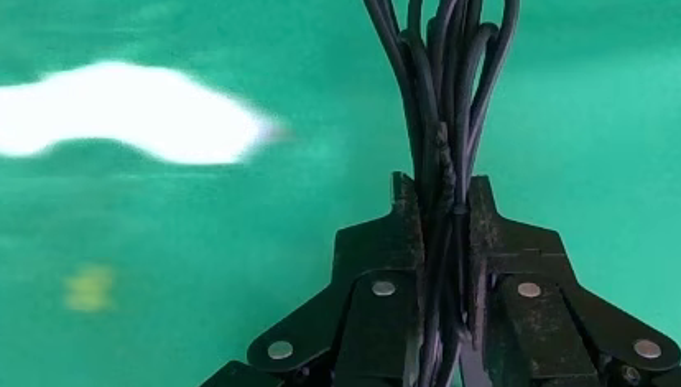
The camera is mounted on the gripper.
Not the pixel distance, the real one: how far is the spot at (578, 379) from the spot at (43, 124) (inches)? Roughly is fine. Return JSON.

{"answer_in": 8}

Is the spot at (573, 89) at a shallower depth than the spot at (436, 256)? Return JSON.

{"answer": false}

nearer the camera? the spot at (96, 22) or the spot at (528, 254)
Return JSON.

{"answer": "spot at (528, 254)"}

